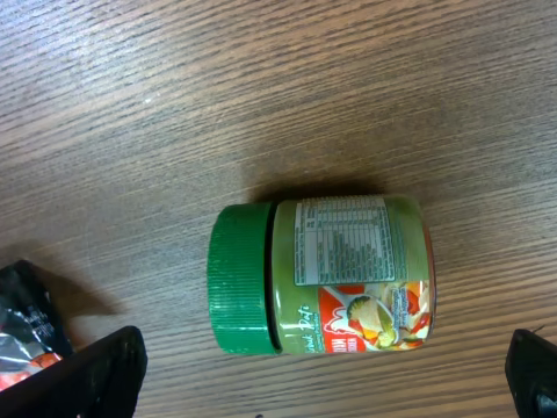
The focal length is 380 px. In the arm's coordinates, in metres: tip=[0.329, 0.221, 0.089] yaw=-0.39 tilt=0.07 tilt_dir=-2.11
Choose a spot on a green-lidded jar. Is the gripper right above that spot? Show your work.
Green-lidded jar: pixel (320, 275)
Going straight down, the gripper lands at: (327, 237)
Offset right in the picture ≈ -0.003 m
Offset up in the picture ≈ -0.010 m
Picture right, in the arm's axes = (cos(yaw), sin(yaw)) = (cos(-0.39), sin(-0.39)) = (0.925, -0.380)
Picture up, in the arm's axes = (-sin(yaw), cos(yaw)) = (0.380, 0.925)
Move = offset right * picture right + offset up * picture up = -0.003 * (0.925, -0.380) + (-0.010) * (0.380, 0.925) = (-0.007, -0.008) m
New position = tip + move = (0.329, 0.221) + (-0.007, -0.008) = (0.322, 0.213) m
Length of the move = sqrt((-0.007)^2 + (-0.008)^2) = 0.011 m
Lined up (within 0.02 m)? 0.011 < 0.02, so yes
